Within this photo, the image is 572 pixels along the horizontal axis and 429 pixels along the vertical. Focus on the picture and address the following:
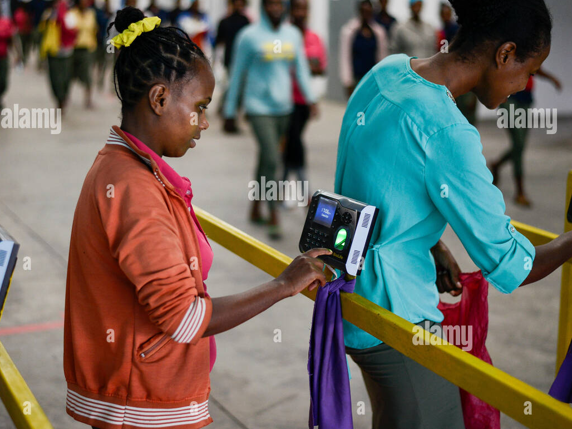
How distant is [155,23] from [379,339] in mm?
951

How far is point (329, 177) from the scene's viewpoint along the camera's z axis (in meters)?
8.40

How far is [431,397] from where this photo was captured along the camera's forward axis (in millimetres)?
2104

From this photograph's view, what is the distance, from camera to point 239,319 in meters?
1.68

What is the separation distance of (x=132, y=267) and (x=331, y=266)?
531 millimetres

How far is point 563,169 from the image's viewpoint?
29.0 ft

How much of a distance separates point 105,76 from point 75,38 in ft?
19.0

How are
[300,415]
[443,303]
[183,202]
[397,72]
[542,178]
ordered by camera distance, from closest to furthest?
[183,202], [397,72], [443,303], [300,415], [542,178]

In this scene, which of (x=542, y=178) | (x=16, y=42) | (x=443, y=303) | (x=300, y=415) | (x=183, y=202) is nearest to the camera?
(x=183, y=202)

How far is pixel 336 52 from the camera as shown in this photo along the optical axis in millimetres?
14381

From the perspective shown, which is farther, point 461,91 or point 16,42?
point 16,42

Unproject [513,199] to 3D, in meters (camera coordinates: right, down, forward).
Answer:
(2.15, -0.14, 7.37)

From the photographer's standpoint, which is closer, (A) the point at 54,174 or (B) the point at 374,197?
(B) the point at 374,197

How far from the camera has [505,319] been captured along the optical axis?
4.66m

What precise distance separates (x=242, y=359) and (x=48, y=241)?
102 inches

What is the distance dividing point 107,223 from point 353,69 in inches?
311

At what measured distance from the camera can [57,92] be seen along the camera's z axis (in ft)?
40.0

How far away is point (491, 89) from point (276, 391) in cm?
226

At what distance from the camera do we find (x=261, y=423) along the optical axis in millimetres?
3503

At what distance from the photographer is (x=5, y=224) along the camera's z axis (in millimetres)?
6461

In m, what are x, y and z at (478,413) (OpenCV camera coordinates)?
(0.59, 0.61, 2.40)

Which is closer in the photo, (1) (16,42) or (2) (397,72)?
(2) (397,72)

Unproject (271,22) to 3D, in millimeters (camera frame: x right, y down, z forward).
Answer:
(-116, -1570, 6369)
